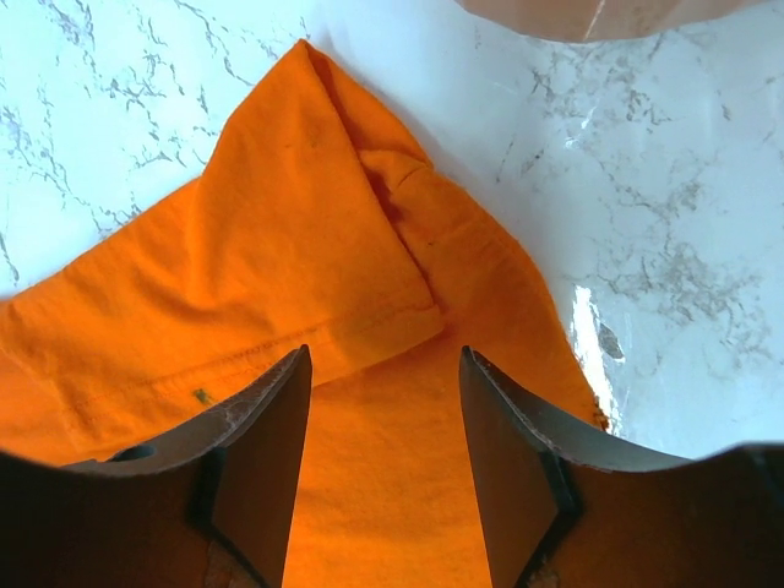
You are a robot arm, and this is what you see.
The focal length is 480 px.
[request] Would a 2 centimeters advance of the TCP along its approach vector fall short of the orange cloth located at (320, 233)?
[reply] yes
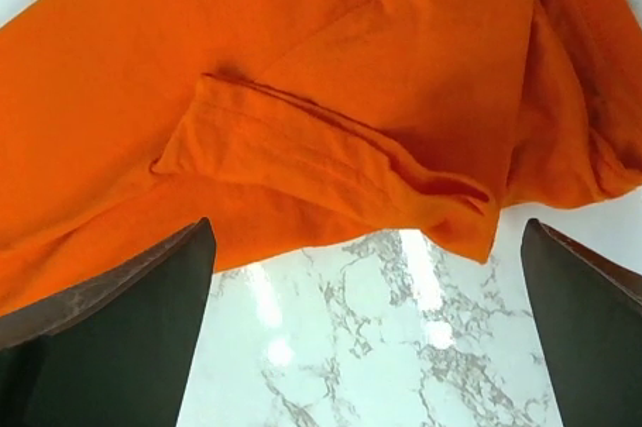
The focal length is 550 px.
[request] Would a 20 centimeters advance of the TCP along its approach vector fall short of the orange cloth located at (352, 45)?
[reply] no
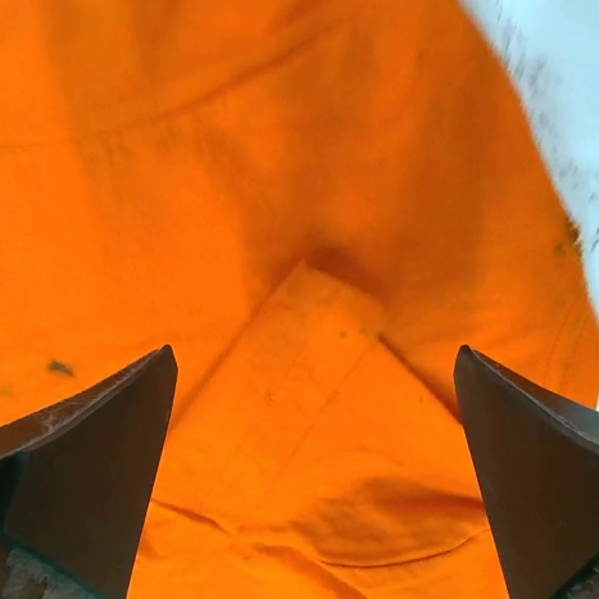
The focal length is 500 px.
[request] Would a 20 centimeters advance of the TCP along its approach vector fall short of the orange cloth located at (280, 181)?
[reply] no
